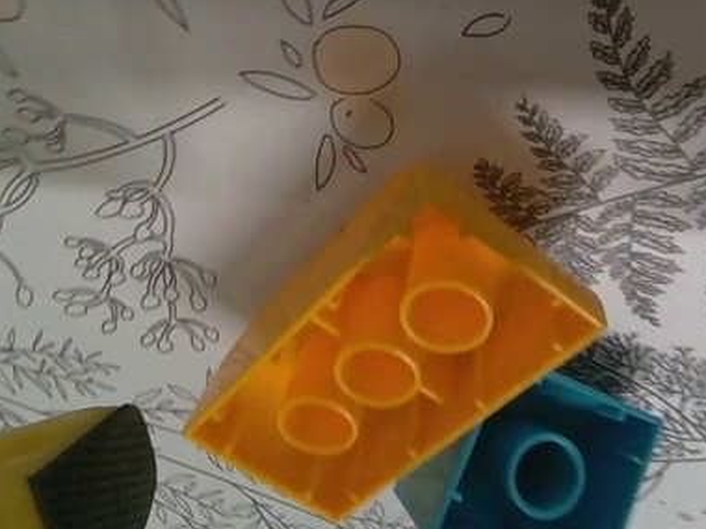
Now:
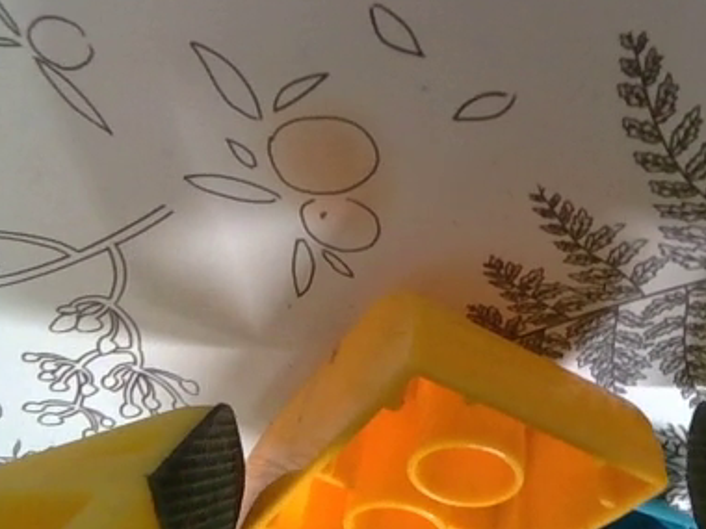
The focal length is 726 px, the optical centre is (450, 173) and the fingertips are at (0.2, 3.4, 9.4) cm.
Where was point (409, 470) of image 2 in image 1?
[401, 309]
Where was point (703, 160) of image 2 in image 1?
[649, 81]
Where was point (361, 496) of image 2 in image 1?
[353, 339]
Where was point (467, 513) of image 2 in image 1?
[439, 361]
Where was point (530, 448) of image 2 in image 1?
[501, 293]
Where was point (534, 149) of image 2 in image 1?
[521, 64]
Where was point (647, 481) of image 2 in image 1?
[592, 322]
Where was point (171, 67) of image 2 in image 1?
out of view
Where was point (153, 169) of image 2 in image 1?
[215, 64]
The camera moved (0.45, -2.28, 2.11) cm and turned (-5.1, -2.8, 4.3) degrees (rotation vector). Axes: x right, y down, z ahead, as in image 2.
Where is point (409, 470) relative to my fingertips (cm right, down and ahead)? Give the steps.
Same point in image 1: (401, 309)
Lens distortion: small
Without the rotation = (401, 309) rotated by (5.1, 2.8, -4.3) degrees = (445, 245)
Parallax in y = 245 − 470 = -225 px
Pixels from centre = 245 − 173 = 72 px
Depth = (focal length × move down − pixels from centre × move ahead) ÷ parallax = (726 × (-2.28) − 72 × 2.11) ÷ (-225) = (-1655.28 − 151.92) ÷ (-225) = -1807.2 ÷ (-225) = 8.0 cm
Right of the camera = (x − centre x) × depth ÷ focal length = (409 − 450) × 8.0 ÷ 726 = -0.5 cm
Down from the camera = (y − centre y) × depth ÷ focal length = (470 − 173) × 8.0 ÷ 726 = 3.3 cm
Offset = (right, down, depth) − fingertips = (-0.5, 3.3, 8.0) − (0.2, 3.4, 9.4) = (-0.7, -0.1, -1.4) cm
Between the fingers? yes
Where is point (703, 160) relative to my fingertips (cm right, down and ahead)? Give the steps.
Same point in image 1: (649, 81)
Lens distortion: small
Without the rotation = (649, 81) rotated by (5.1, 2.8, -4.3) degrees = (681, -4)
Parallax in y = -4 − 160 = -164 px
Pixels from centre = -4 − 173 = -177 px
Depth = (focal length × move down − pixels from centre × move ahead) ÷ parallax = (726 × (-2.28) − (-177) × 2.11) ÷ (-164) = (-1655.28 − (-373.47)) ÷ (-164) = -1281.81 ÷ (-164) = 7.8 cm
Right of the camera = (x − centre x) × depth ÷ focal length = (703 − 450) × 7.8 ÷ 726 = 2.7 cm
Down from the camera = (y − centre y) × depth ÷ focal length = (160 − 173) × 7.8 ÷ 726 = -0.1 cm
Offset = (right, down, depth) − fingertips = (2.7, -0.1, 7.8) − (0.2, 3.4, 9.4) = (2.5, -3.5, -1.6) cm
Between the fingers? no
